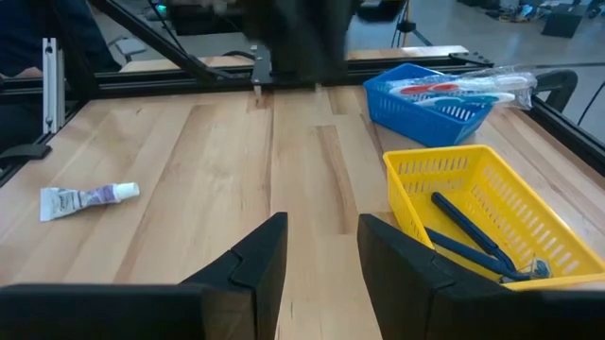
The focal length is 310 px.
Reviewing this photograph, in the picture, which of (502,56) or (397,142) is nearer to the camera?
(397,142)

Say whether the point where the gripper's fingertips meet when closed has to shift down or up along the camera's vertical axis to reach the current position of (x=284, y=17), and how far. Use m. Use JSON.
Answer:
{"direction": "up", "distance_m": 0.120}

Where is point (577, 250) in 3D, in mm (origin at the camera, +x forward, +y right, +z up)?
(221, 202, -57)

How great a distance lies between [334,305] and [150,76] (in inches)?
20.85

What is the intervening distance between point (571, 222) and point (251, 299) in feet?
1.236

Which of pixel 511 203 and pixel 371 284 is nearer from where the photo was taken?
pixel 371 284

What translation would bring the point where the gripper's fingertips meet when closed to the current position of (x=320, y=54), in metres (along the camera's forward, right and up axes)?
(0.088, 0.003, 0.094)

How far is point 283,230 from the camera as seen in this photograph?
8.9cm

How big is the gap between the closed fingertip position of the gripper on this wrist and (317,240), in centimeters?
19.4

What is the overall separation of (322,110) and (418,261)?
1.434 ft

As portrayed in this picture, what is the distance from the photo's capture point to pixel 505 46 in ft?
9.473

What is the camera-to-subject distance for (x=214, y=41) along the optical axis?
2.567 feet

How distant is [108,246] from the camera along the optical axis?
297 mm

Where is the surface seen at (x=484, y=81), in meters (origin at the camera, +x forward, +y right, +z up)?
(0.378, 0.229, 0.112)

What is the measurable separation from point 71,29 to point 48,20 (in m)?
0.028

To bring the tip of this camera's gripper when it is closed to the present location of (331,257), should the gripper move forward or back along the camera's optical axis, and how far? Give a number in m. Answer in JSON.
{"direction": "forward", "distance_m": 0.173}

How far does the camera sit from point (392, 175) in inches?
11.20

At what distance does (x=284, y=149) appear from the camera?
0.412 m

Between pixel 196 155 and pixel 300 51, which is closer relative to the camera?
pixel 300 51

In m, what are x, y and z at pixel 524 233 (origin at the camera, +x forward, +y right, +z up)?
(0.264, 0.195, -0.054)

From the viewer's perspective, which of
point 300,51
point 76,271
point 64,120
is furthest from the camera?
point 64,120

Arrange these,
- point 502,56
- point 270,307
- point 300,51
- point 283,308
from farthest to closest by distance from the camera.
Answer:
point 502,56 > point 283,308 > point 300,51 > point 270,307

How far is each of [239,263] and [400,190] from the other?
0.226m

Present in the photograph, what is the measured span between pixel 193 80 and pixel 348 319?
476 mm

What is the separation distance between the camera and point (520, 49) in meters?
2.815

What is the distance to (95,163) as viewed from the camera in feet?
1.311

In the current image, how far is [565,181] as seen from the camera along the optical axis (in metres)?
0.350
